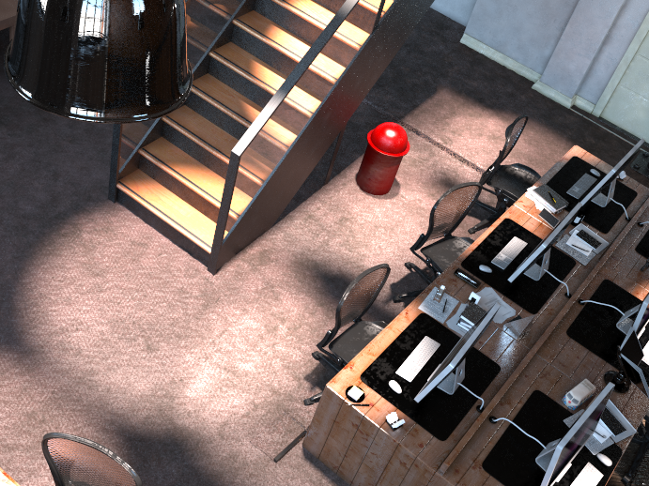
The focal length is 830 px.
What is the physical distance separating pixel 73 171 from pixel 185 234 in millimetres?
1311

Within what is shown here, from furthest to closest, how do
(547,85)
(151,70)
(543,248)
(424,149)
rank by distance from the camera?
(547,85)
(424,149)
(543,248)
(151,70)

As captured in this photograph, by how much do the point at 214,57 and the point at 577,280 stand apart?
11.6 feet

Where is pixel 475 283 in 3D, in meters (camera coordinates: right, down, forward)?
(1.16, 0.31, 6.38)

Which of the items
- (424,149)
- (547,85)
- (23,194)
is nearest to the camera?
(23,194)

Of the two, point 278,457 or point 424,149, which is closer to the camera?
point 278,457

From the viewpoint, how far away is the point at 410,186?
27.1 feet

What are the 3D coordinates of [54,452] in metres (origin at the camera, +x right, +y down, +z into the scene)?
(-1.45, 1.12, 4.45)

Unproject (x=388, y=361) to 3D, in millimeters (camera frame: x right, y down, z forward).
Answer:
(430, 801, 5630)

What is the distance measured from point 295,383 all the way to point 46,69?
4661 mm

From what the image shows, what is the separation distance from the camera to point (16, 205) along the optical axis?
683 centimetres

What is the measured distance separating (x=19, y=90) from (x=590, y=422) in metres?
4.26

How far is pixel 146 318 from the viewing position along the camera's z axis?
6340mm

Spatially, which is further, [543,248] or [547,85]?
[547,85]

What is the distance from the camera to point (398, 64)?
983 centimetres

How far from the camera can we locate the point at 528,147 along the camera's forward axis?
363 inches

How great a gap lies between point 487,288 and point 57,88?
495 cm

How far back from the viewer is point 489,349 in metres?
5.94

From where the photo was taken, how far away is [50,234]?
22.0ft

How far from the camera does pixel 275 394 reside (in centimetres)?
612

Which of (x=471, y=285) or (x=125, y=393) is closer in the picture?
(x=125, y=393)

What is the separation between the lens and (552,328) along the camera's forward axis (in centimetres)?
610

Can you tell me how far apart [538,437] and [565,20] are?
233 inches
